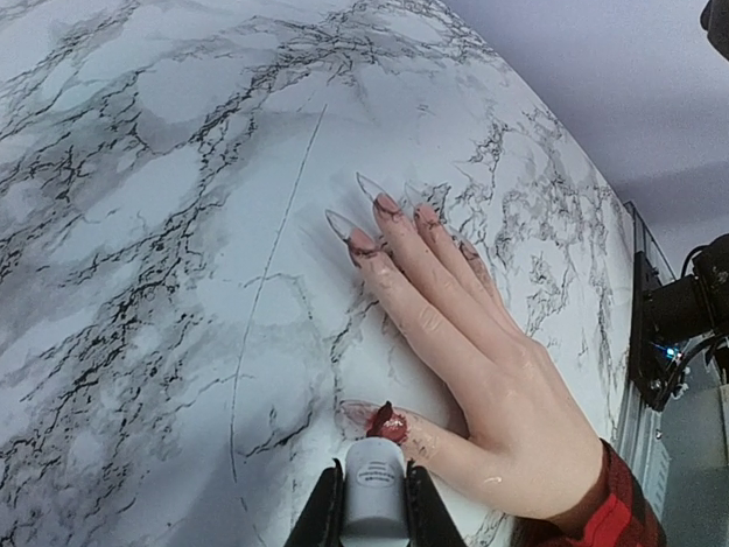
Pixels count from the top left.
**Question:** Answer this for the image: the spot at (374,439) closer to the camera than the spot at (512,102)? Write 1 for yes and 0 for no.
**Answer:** 1

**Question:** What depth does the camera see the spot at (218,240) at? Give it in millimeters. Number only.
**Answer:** 143

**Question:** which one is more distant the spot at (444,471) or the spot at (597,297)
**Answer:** spot at (597,297)

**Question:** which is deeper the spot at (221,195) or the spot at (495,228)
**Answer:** spot at (495,228)

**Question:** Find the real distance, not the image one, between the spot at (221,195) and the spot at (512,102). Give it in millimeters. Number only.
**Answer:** 327

